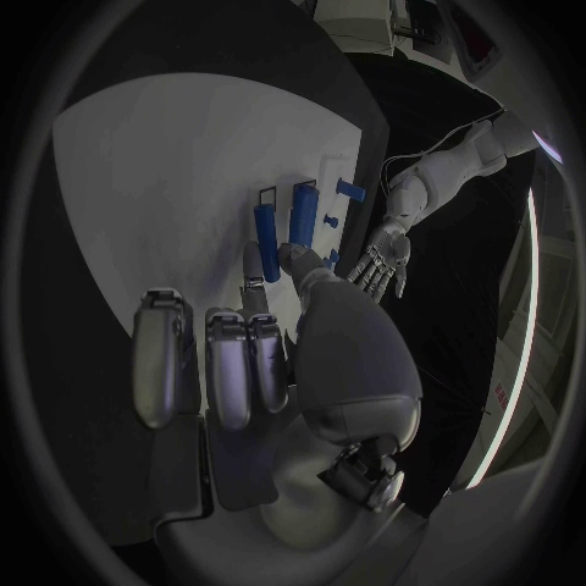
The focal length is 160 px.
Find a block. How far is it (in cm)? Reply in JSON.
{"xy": [302, 211], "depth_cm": 14.5}
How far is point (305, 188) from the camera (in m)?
0.14
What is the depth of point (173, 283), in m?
0.10
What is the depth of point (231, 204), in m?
0.11
